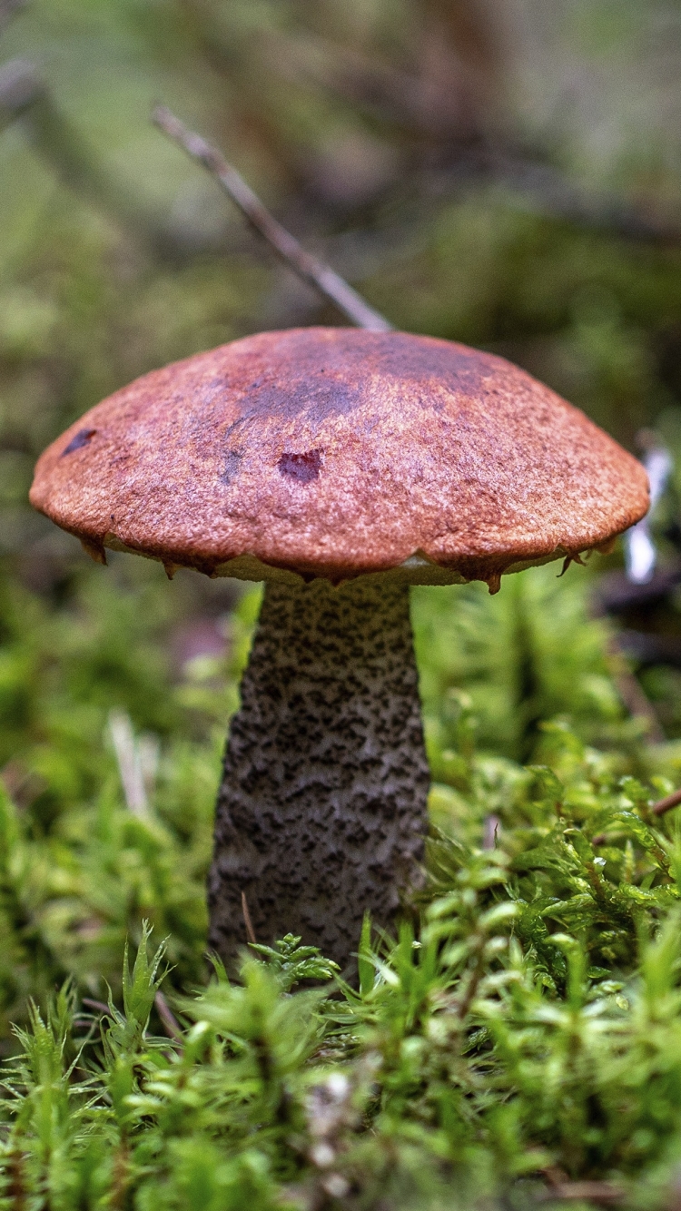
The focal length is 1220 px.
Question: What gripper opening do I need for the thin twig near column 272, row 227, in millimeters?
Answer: 4 millimeters.

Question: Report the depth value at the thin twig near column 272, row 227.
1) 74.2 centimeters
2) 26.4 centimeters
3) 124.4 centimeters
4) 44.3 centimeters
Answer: 2) 26.4 centimeters

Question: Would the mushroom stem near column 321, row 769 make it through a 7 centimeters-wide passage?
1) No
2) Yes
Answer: 2) Yes

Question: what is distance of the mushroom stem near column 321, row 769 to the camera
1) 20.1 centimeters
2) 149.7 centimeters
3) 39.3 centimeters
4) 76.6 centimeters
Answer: 1) 20.1 centimeters

